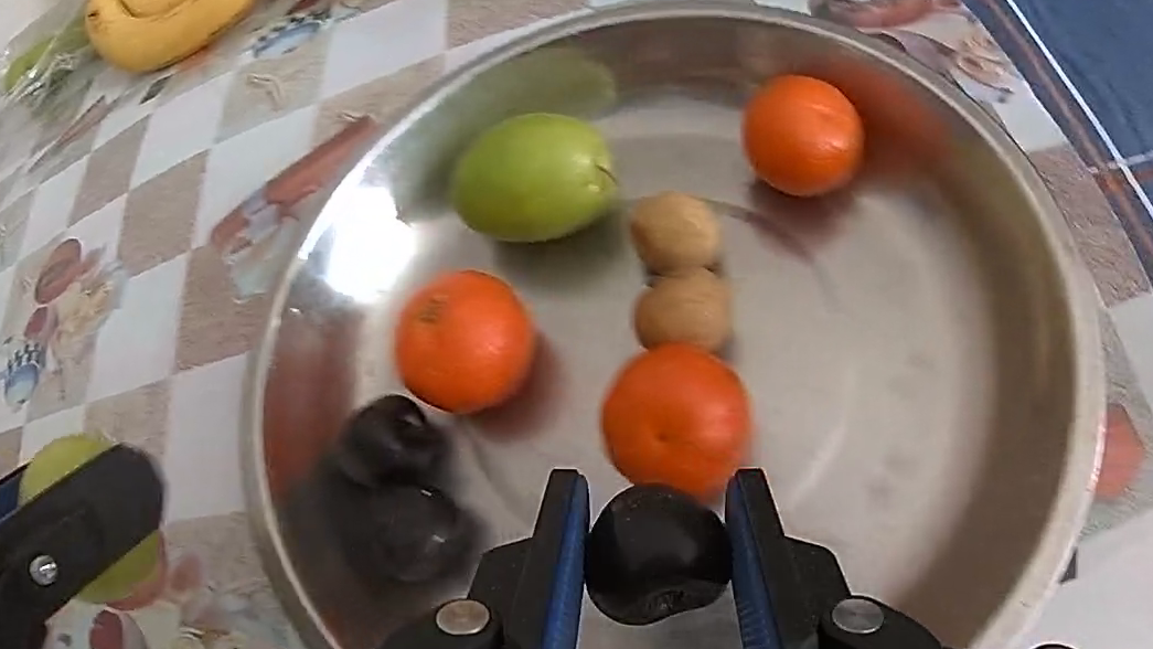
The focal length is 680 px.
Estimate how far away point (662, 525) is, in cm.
10.9
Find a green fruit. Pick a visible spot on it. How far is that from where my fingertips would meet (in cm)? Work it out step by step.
Where the fingertips would meet: at (654, 503), depth ≈ 12.9 cm
Green fruit: at (538, 177), depth ≈ 19.0 cm
Forward = object depth - fingertip depth = 19.0 - 12.9 = 6.1 cm
Right of the fingertips ≈ -3.3 cm
Down from the fingertips ≈ -7.7 cm
Straight-line distance = sqrt(forward^2 + right^2 + down^2) = sqrt(6.1^2 + (-3.3)^2 + (-7.7)^2) = 10.4 cm
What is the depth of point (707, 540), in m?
0.11
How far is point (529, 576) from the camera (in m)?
0.08
